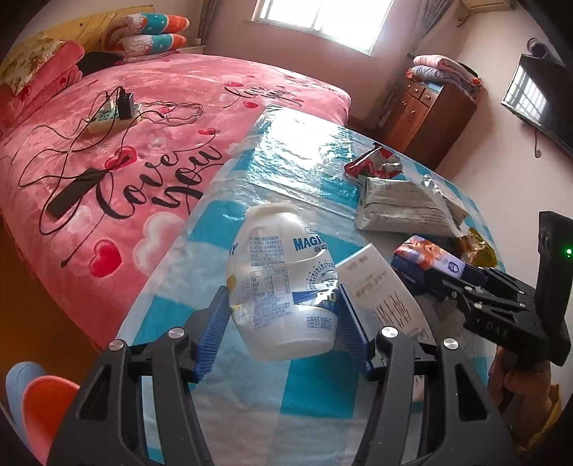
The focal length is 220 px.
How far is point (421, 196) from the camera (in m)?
0.24
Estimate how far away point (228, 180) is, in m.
0.24
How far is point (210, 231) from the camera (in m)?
0.19
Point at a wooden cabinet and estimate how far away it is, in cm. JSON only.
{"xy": [429, 111], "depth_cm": 107.5}
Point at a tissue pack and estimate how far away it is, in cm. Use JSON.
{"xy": [425, 256], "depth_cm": 18.0}
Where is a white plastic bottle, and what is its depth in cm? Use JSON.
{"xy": [283, 265], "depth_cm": 11.0}
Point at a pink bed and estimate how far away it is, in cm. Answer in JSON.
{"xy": [143, 143], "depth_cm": 39.8}
